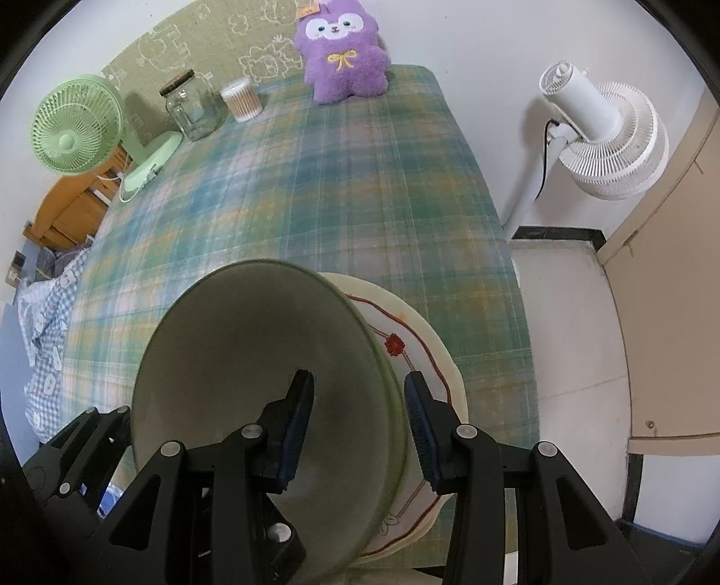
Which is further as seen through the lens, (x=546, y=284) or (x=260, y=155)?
(x=546, y=284)

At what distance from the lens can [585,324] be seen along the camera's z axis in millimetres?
829

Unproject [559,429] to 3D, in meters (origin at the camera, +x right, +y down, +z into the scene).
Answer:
(0.725, 0.434, 0.732)

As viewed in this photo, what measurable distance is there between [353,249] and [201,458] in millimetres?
211

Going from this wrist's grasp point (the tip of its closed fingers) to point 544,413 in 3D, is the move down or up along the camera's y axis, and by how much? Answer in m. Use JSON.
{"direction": "down", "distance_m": 0.337}

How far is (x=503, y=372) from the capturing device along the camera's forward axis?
0.188 meters

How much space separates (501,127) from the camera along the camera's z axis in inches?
20.01

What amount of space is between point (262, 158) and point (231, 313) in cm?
30.5

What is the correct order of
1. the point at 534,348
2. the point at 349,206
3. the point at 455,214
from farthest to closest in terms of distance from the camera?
the point at 534,348 → the point at 349,206 → the point at 455,214

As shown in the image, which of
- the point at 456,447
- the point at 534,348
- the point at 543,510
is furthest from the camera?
the point at 534,348

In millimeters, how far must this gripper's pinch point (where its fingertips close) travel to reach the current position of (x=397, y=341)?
41

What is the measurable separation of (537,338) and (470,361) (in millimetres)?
882

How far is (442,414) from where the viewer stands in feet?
0.274

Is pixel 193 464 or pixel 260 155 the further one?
pixel 260 155

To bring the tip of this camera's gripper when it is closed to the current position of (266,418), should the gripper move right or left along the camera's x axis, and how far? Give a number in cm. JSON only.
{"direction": "left", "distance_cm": 3.1}

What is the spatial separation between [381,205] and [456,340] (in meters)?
0.146

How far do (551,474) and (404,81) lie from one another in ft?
1.731

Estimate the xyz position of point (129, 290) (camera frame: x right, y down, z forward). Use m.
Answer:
(-0.319, -0.025, 0.291)

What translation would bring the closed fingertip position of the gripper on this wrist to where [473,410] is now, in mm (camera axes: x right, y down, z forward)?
(84, 39, 54)

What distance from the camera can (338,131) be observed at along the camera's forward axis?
12.45 inches

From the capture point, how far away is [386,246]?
0.241 metres

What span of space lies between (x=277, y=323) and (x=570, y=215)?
1164mm

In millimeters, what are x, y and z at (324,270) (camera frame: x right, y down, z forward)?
(-30, -33, 243)

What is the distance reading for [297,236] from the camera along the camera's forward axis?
26.2 centimetres

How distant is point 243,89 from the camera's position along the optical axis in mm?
322

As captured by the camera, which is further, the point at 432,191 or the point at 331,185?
the point at 331,185

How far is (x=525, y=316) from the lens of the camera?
19.9 centimetres
